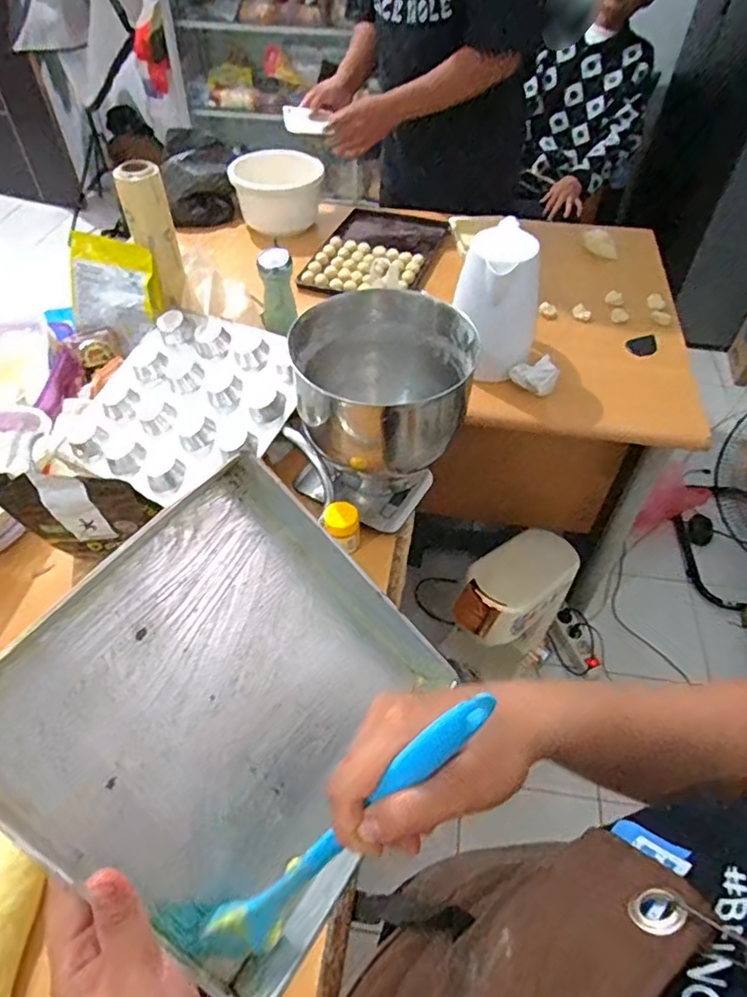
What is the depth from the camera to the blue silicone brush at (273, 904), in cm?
29.8
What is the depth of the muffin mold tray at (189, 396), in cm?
85.9
